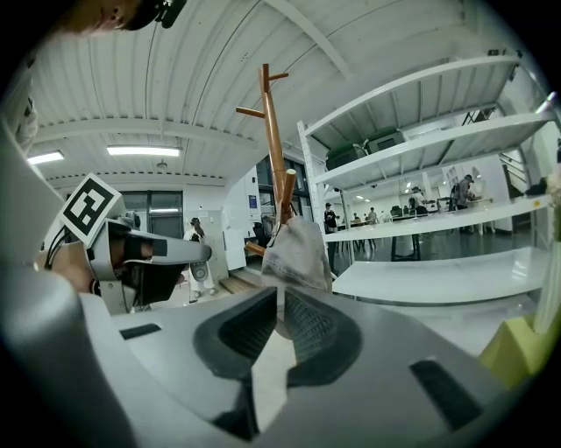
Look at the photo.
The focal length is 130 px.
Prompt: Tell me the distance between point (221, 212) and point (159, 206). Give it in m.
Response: A straight line from point (221, 212) to point (159, 206) would be 1.68 meters long.

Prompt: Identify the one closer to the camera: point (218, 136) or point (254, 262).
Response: Of point (218, 136) and point (254, 262), the one in front from the camera's view is point (218, 136).

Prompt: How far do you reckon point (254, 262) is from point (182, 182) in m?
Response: The distance from point (254, 262) to point (182, 182) is 2.87 meters.

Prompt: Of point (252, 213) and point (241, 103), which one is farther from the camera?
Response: Comparing how far point (241, 103) and point (252, 213) are from the camera, the farther is point (252, 213).

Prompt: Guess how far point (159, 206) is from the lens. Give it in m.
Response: Point (159, 206) sits 2.65 meters from the camera.

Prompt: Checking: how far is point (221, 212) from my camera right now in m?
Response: The estimated depth of point (221, 212) from the camera is 3.24 meters.

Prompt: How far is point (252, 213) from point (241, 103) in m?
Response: Point (241, 103) lies at a distance from point (252, 213) of about 2.94 meters.

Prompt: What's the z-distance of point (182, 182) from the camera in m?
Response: Measured from the camera, point (182, 182) is 2.83 meters away.

